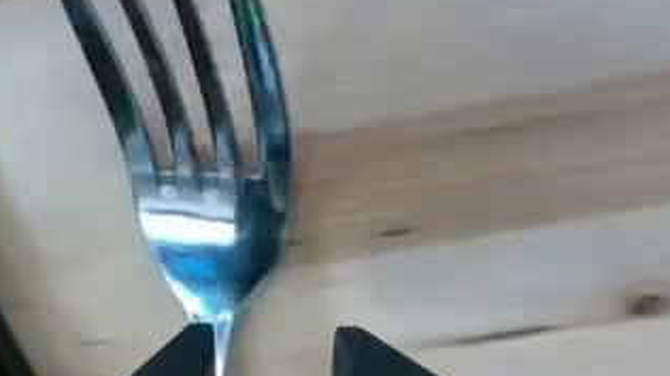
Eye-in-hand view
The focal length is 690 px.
Q: How far away from the viewer does pixel (628, 211) sit, in millimetres?
A: 120 millimeters
Q: How far back from the lens is pixel (611, 166), in millimetres?
A: 117 millimeters
Q: So how far away from us is pixel (154, 175) in this picture, in millimetres?
A: 119 millimeters
Q: Determine whether pixel (300, 179) is positioned at a distance of less than 290 millimeters from the camera.
A: Yes
Q: How far apart, point to point, are pixel (300, 179) and pixel (154, 175), in millimetres?
A: 26 millimeters
Q: how far away is pixel (558, 304) from the camera in this shot
Report lengths in millimetres.
A: 128 millimeters
Q: Estimate how far pixel (101, 188) lies from pixel (628, 211) in the physical scene. Report lengths in millimetres.
A: 91 millimeters
Q: Give the depth of pixel (424, 9) relative to the camera. Report lengths in millimetres.
A: 110 millimeters
